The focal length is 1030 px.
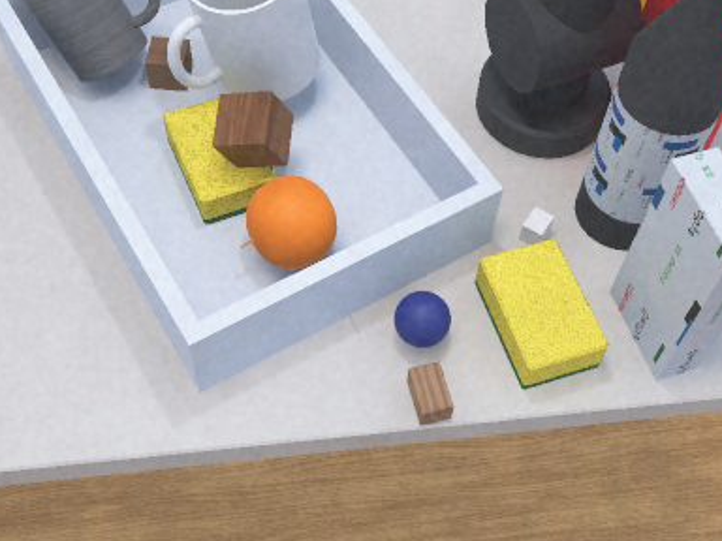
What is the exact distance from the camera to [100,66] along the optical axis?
860 mm

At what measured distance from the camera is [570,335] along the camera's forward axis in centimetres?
75.6

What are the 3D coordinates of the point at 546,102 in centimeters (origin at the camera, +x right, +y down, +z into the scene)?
(15.5, -14.1, 85.6)

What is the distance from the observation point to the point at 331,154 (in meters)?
0.876

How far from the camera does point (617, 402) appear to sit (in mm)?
768

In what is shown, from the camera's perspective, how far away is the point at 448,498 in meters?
1.577

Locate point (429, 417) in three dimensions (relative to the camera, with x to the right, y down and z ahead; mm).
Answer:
(49, 106, 744)

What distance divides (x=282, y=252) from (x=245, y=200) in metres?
0.080

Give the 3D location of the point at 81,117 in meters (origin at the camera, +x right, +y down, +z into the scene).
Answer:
(-0.237, -0.131, 0.888)

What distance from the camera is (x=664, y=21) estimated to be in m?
0.671

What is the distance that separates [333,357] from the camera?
0.780 meters

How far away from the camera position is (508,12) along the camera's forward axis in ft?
2.624

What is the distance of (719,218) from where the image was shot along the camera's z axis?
644 mm

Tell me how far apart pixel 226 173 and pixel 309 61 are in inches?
4.56
